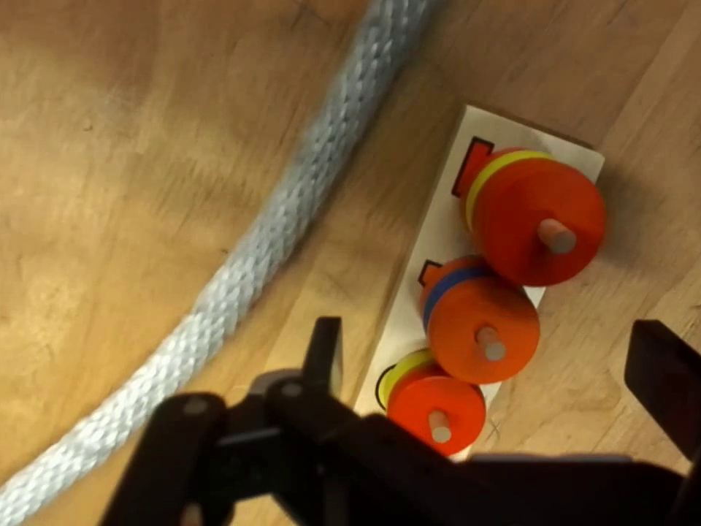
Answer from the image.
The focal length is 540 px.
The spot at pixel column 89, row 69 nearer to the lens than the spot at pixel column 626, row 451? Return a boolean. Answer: True
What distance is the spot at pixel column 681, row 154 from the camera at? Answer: Approximately 0.194 metres
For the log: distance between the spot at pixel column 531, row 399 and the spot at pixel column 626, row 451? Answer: Approximately 0.055 metres
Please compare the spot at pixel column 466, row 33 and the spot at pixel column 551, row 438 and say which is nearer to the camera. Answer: The spot at pixel column 466, row 33
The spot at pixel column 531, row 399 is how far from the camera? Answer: Approximately 0.231 metres
